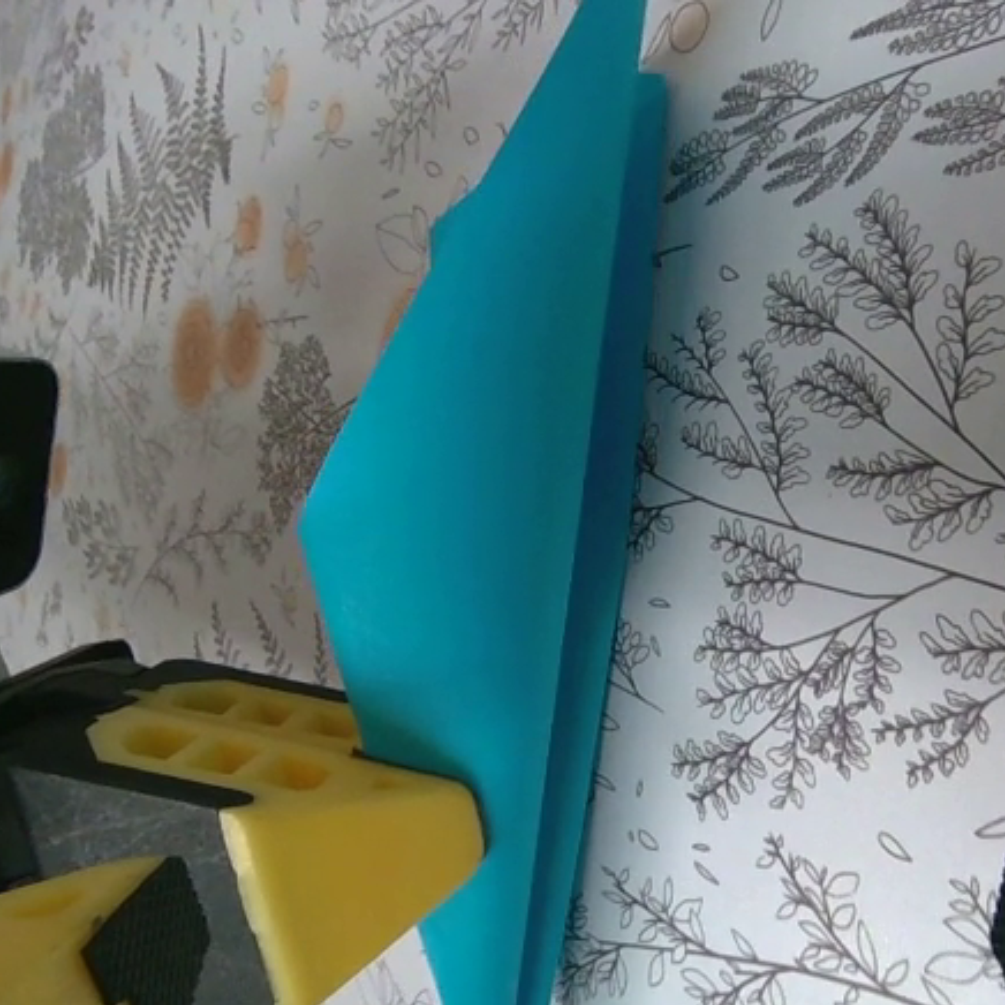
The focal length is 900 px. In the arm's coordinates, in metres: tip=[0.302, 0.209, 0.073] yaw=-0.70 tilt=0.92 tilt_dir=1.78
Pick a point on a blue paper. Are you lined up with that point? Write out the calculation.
Blue paper: at (469, 505)
Where the gripper would land if lowered straight down: (890, 805)
Offset right in the image ≈ -0.044 m
Offset up in the image ≈ 0.046 m
Image right, in the arm's axes = (cos(yaw), sin(yaw)) = (cos(-0.70), sin(-0.70)) = (0.765, -0.644)
Image up, in the arm's axes = (-sin(yaw), cos(yaw)) = (0.644, 0.765)
Move = offset right × image right + offset up × image up = -0.044 × (0.765, -0.644) + 0.046 × (0.644, 0.765) = (-0.004, 0.064) m
Target = tip + move = (0.302, 0.209) + (-0.004, 0.064) = (0.298, 0.273) m
Distance to move = √((-0.004)² + 0.064²) = 0.064 m
Lined up (within 0.02 m)? 0.064 ≥ 0.02, so no
